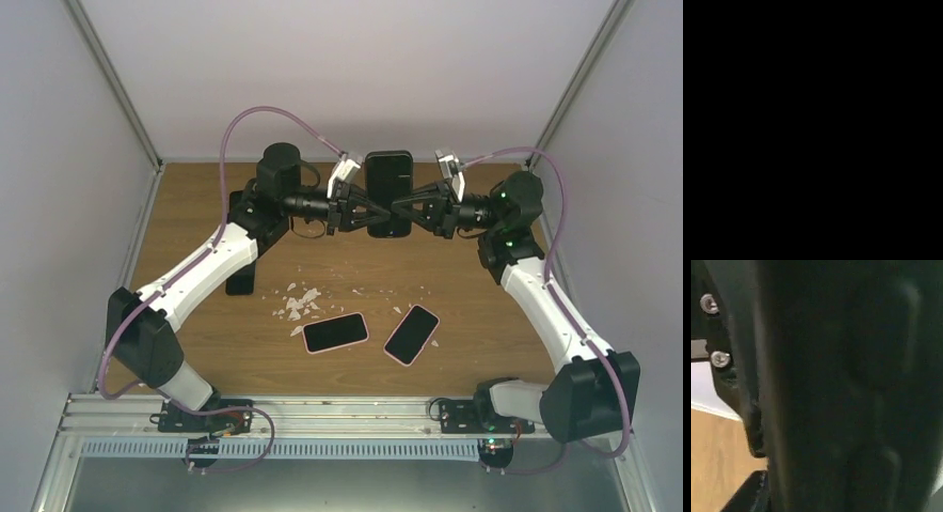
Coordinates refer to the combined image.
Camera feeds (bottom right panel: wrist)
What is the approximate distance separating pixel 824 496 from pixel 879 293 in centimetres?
3.0

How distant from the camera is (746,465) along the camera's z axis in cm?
62.9

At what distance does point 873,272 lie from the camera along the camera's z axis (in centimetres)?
4.0

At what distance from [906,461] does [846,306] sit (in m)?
0.02

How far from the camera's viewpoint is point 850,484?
0.183 feet

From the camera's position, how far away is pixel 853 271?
1.59 inches

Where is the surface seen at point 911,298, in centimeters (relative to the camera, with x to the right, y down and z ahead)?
(1.0, -0.9, 4.2)

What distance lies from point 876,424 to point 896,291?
1.7 centimetres

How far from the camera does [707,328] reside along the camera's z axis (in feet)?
0.51

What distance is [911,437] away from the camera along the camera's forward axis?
0.05 meters

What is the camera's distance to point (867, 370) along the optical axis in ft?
0.15

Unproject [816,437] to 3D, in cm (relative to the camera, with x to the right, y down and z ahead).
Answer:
(0.0, 0.7, 5.2)

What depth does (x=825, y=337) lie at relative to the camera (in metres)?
0.04

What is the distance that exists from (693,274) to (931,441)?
114 mm
